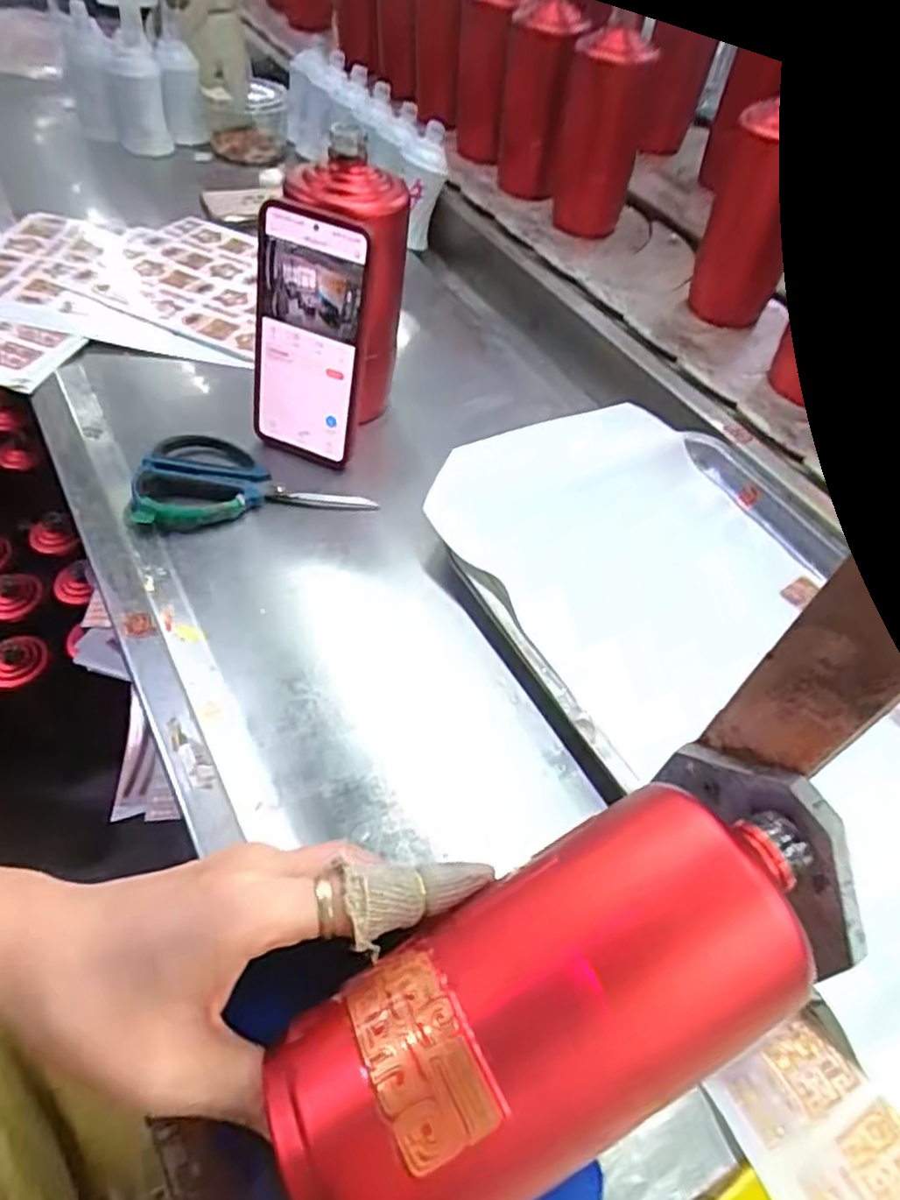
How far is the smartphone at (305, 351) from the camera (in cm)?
48.7
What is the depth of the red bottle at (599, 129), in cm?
76.9
